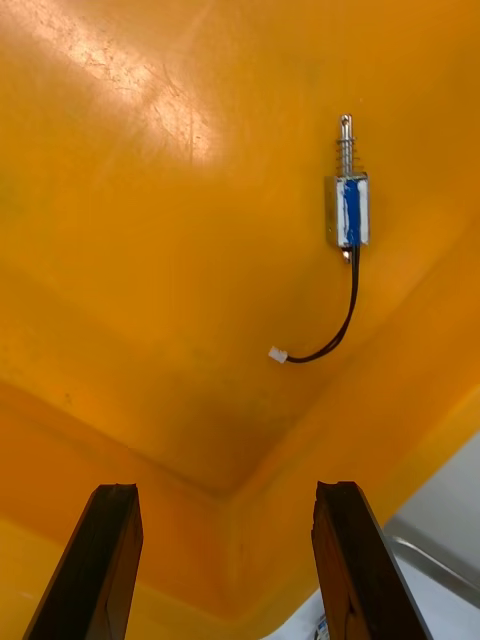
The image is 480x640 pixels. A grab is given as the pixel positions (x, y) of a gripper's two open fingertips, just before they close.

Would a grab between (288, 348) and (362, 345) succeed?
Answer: No

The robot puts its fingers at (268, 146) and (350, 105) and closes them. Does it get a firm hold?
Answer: No

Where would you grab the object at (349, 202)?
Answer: [[302, 249], [380, 253]]

